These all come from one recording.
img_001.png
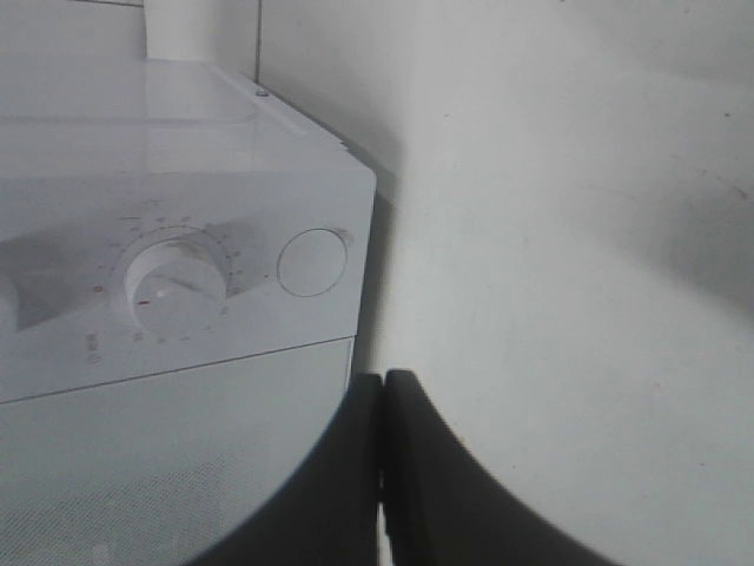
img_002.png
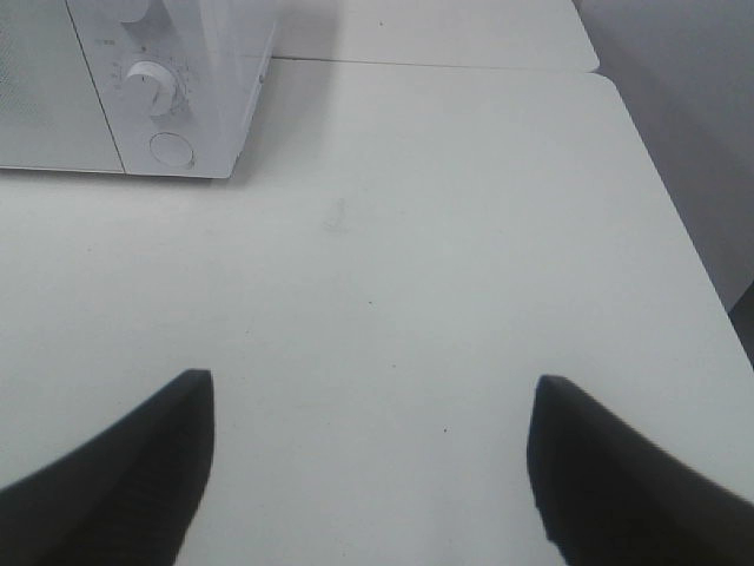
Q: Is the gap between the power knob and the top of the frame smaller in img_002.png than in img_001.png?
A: yes
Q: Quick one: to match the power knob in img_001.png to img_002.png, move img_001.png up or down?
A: up
